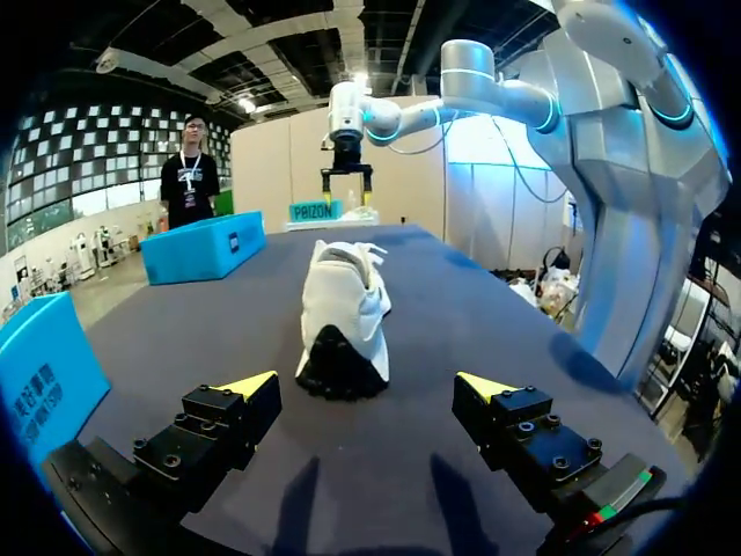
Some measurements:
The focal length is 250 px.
1. In this image, is the shoe near (343, 365) narrower than 4 inches? Write 1 for yes and 0 for no.
1
2. Now determine: the shoe near (343, 365) or the teal shoebox near (199, 251), which is farther from the camera?
The teal shoebox
